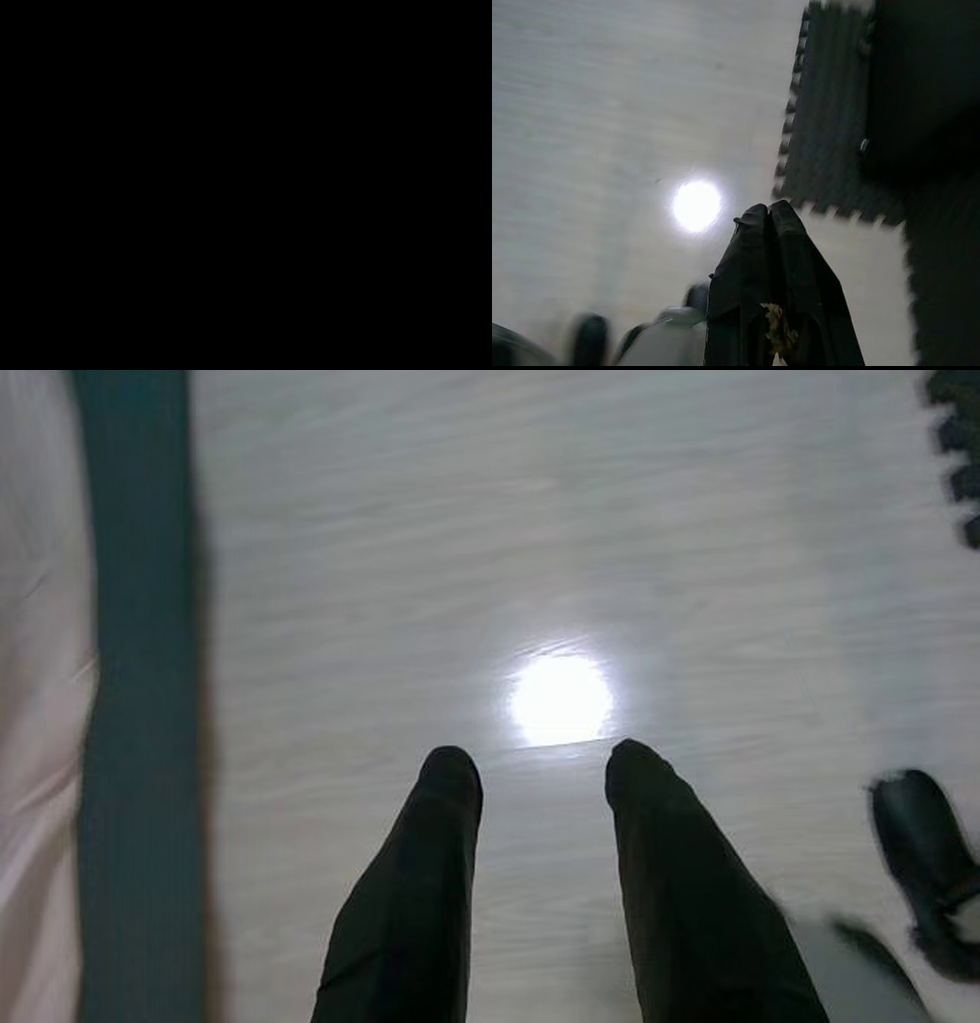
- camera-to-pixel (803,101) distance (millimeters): 755
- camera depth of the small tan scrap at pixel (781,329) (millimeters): 64
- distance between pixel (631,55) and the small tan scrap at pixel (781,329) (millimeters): 915
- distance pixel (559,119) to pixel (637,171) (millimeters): 286
